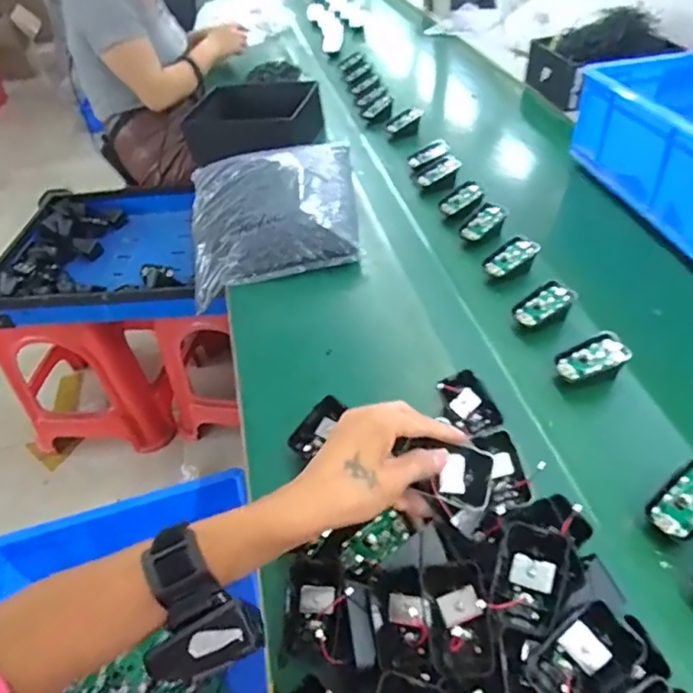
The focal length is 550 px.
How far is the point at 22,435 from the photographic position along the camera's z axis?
4.966ft

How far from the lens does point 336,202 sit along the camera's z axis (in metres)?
0.89

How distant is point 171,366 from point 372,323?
83.2 cm

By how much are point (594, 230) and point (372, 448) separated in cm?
60.9

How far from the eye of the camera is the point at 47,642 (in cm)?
32.5

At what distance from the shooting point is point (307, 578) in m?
0.45

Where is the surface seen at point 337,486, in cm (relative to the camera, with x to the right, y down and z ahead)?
(-0.6, 9.2, 36.3)

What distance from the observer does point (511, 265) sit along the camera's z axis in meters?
0.73

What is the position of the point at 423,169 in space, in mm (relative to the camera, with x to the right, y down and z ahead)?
(134, -308, 962)

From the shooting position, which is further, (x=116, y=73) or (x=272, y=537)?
(x=116, y=73)

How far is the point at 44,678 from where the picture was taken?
1.062 ft

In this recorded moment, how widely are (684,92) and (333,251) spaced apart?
2.173 ft

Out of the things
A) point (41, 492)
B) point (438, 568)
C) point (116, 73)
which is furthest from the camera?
point (41, 492)

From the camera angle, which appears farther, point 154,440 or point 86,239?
point 154,440

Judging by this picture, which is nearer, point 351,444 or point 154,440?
point 351,444

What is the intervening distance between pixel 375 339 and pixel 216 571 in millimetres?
419

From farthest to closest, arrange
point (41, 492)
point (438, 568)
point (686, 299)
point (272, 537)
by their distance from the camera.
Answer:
point (41, 492) → point (686, 299) → point (438, 568) → point (272, 537)

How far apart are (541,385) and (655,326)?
0.16 meters

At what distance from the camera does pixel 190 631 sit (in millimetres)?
338

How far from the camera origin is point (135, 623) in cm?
34.6

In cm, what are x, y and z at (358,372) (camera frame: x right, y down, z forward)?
(1.5, 3.4, 70.3)

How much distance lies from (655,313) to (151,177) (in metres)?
1.30

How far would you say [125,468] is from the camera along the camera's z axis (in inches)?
60.33
